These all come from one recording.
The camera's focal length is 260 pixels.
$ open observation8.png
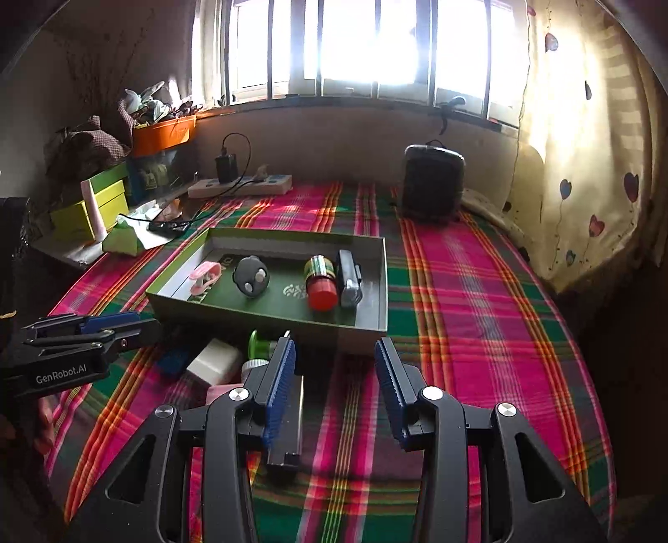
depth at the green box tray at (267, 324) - 0.203 meters
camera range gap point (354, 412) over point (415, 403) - 0.099 meters
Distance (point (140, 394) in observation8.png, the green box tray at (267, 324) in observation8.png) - 0.140 meters
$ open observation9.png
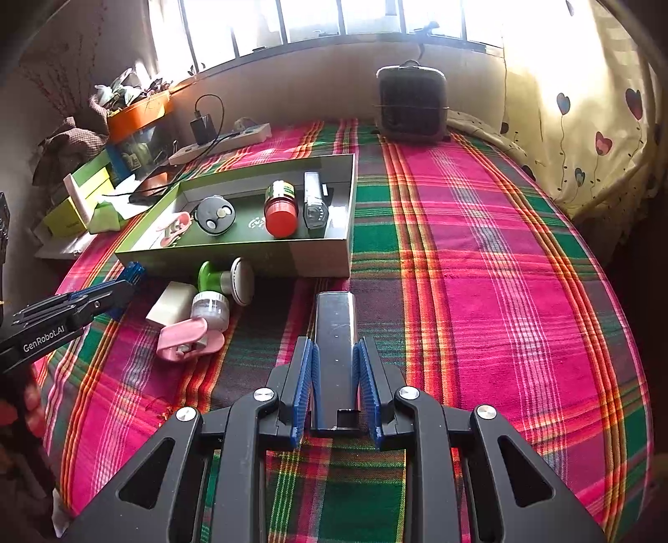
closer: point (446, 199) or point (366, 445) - point (366, 445)
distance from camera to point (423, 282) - 0.172 meters
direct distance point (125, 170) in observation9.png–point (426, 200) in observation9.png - 0.788 meters
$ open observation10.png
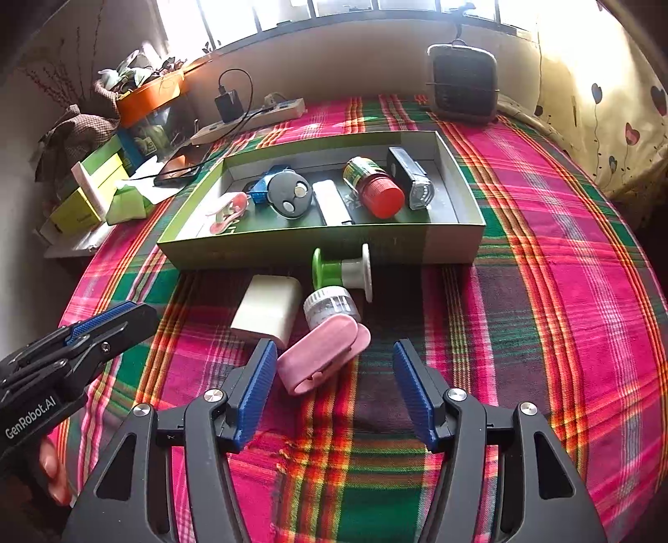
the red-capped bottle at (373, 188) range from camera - 0.175 meters
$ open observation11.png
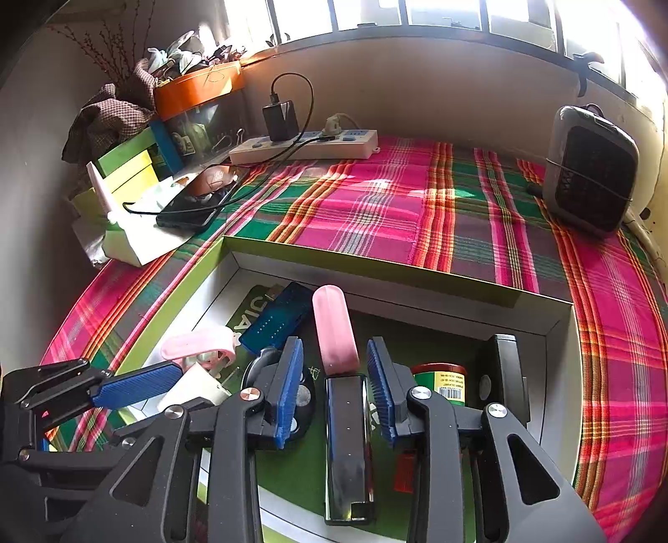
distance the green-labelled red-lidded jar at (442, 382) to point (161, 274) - 0.262 meters
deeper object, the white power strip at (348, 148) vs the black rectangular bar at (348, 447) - the white power strip
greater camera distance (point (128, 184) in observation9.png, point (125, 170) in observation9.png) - point (125, 170) in observation9.png
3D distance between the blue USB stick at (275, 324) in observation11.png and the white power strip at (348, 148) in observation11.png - 0.282 meters
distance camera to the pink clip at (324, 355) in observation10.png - 0.116 meters
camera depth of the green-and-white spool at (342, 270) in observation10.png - 0.141 meters
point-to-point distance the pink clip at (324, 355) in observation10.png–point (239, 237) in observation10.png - 0.096 meters
